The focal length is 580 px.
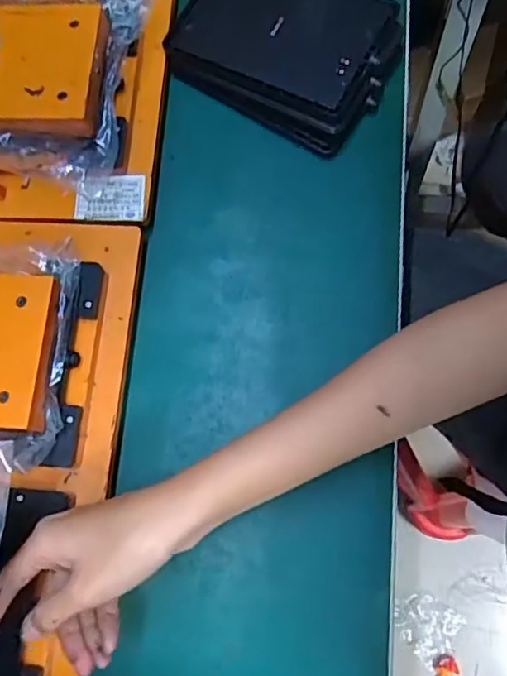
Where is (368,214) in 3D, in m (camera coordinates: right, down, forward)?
(0.092, -0.100, 0.455)

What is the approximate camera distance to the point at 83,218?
0.448m

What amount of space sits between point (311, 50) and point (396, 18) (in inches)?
3.08

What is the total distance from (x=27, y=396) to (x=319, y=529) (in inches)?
8.35

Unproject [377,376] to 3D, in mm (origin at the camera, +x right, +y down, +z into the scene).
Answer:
(72, 21, 332)

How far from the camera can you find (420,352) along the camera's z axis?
1.085ft

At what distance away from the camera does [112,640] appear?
13.33 inches

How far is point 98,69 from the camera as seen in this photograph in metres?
0.444

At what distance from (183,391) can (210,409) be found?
24mm

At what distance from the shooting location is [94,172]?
17.50 inches

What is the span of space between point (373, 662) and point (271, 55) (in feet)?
1.466

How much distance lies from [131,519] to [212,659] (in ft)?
0.410

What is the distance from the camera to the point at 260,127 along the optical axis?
47.3 cm

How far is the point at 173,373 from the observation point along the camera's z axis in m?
0.428

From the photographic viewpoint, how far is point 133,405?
0.420 meters

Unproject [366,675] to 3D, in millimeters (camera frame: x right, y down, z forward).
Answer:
(72, 211, 367)

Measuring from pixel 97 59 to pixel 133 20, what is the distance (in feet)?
0.164

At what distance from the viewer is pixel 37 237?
444mm
